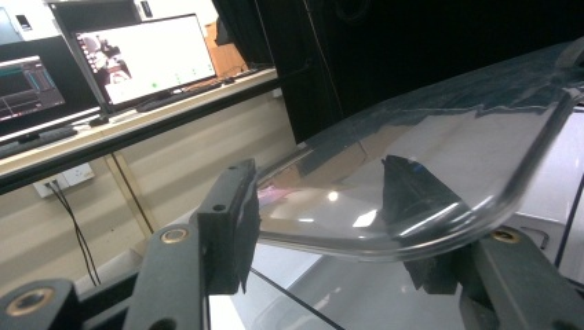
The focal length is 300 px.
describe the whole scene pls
Two dark gripper fingers sit on either side of the rounded edge of a clear, shiny panel, with pale grey surfaces below it. At upper left, screens stand on a long shelf against a cream wall, with a socket and hanging cables underneath. Black material fills the background at the top right.
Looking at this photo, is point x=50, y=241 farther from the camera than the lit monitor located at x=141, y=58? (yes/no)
No.
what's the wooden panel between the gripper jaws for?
It isn't wooden; the panel between the jaws is clear and see-through.
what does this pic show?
A gripper with two dark fingers at the edge of a clear curved panel, in a room with screens on a shelf.
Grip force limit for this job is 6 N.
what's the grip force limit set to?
The grip force limit is 6 N.
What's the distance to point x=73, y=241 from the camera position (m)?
~1.099 m.
